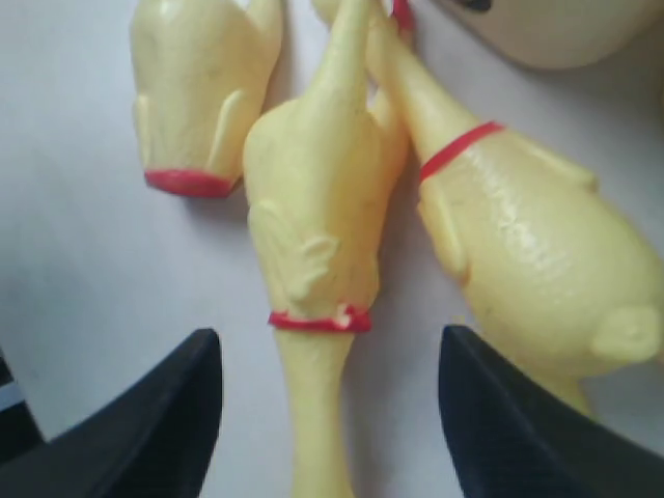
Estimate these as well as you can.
wrist frame vert delta from the gripper's centerline to the small chicken at pixel [205, 54]:
2.5 inches up
forward gap from the gripper tips along the tool axis to the small chicken at pixel [205, 54]:
7.4 inches
the small chicken at pixel [205, 54] sideways distance from gripper:
2.5 inches to the left
